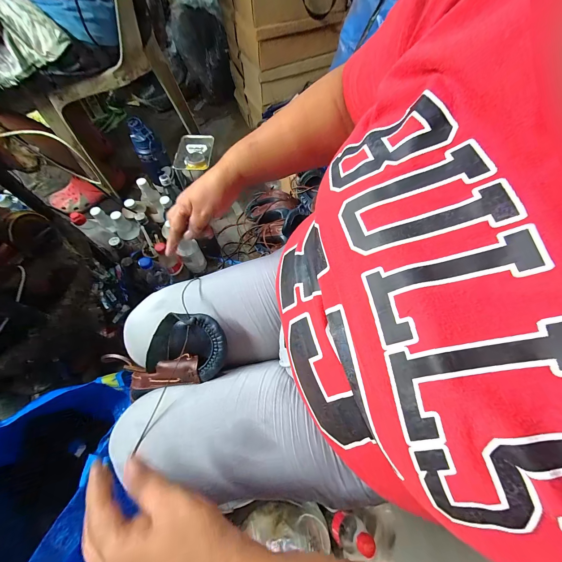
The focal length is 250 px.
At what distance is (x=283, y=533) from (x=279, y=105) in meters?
1.243

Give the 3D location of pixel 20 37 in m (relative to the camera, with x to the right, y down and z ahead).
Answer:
(-0.575, -0.538, 0.563)

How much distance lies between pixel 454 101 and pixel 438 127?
14 millimetres

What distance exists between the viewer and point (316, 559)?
0.194 metres

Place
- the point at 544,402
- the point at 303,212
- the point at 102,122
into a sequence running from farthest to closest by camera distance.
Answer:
the point at 102,122 > the point at 303,212 > the point at 544,402

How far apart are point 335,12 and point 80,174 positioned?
0.975 m

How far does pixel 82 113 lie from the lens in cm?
109.2

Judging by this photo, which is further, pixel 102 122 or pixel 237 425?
pixel 102 122

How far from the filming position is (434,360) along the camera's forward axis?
0.414 feet

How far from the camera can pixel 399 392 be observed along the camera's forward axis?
13.8cm

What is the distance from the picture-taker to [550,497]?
0.322ft

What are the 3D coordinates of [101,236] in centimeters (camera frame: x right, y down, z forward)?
(-54.2, -13.5, 76.9)

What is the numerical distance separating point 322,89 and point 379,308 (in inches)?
11.46

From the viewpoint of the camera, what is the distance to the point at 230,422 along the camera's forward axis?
285 mm

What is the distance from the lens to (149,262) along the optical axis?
2.148ft

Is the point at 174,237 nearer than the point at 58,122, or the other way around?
the point at 174,237

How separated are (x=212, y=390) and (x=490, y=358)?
0.941 ft

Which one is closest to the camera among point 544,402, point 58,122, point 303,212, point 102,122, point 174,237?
point 544,402

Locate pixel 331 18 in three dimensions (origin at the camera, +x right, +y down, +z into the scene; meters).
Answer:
(0.156, -0.812, 0.787)

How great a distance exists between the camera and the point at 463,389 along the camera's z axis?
0.388ft

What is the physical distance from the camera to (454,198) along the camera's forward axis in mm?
139

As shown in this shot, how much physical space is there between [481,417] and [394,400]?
0.038m

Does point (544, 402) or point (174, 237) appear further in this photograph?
point (174, 237)
